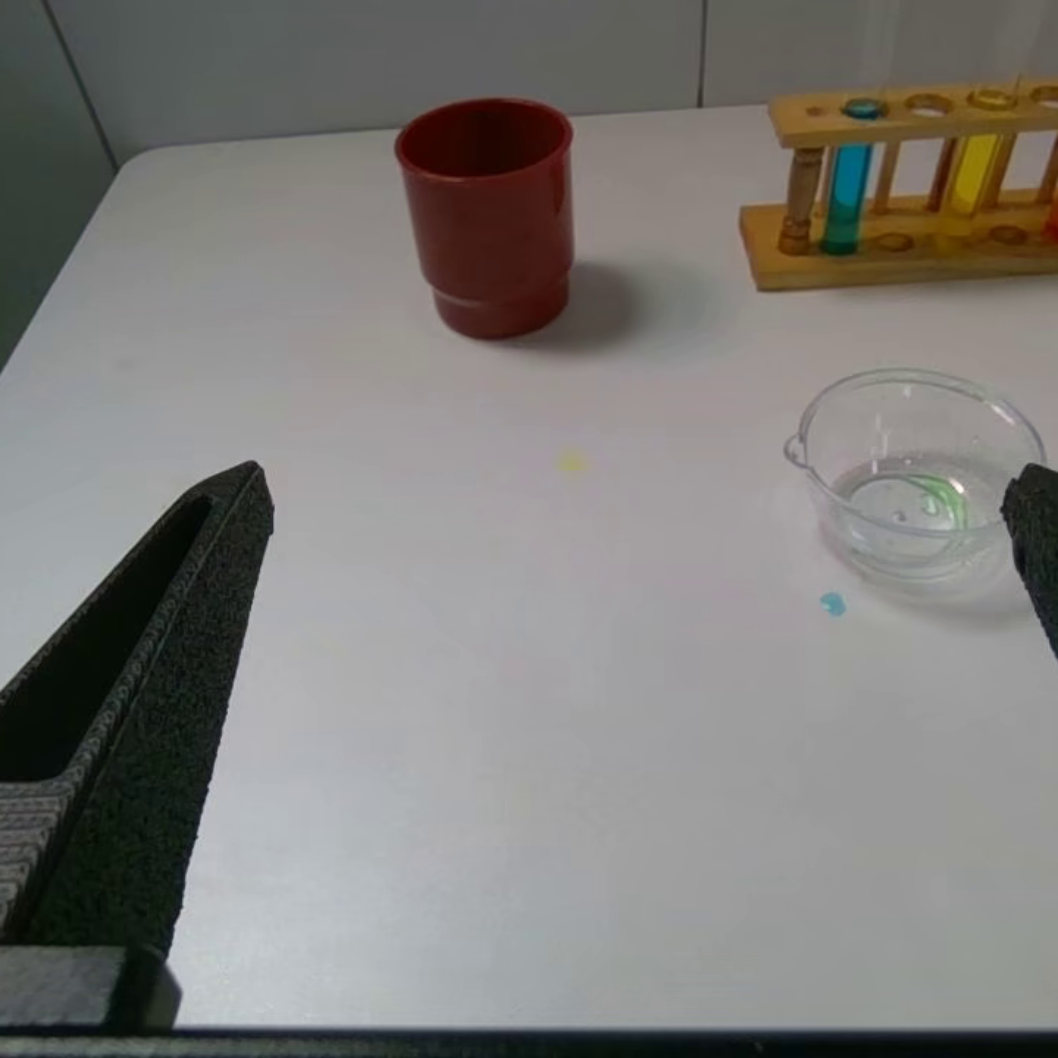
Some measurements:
> To grasp the dark red cup, what opening width is needed? [cm] Use a full sentence.
The real-world width of the dark red cup is close to 7.2cm.
> Quick one: depth of the dark red cup? [cm] Use a full sentence.
The dark red cup lies at roughly 46.0cm from the camera.
> In the real world, how long is the dark red cup? [cm] Use a full sentence.
The maximum extent of the dark red cup is roughly 11.3cm.
